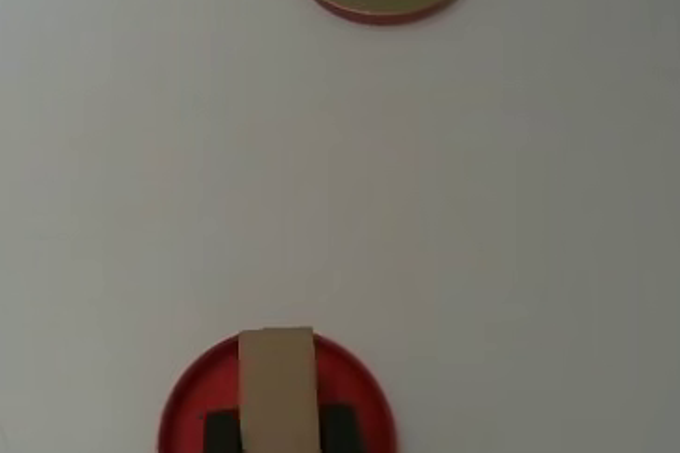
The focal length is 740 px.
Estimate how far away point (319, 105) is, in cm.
27.0
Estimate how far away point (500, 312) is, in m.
0.226
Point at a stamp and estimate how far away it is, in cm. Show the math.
Position in the image: (278, 416)
Edge pixels: (240, 438), (318, 433)
Size in the image = sqrt((318 - 240)^2 + (438 - 433)^2) = 78 px
True size ≈ 1.7 cm
Depth = focal length * true size / size in the image = 740 * 1.7 / 78 = 16.1 cm
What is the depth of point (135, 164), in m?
0.260
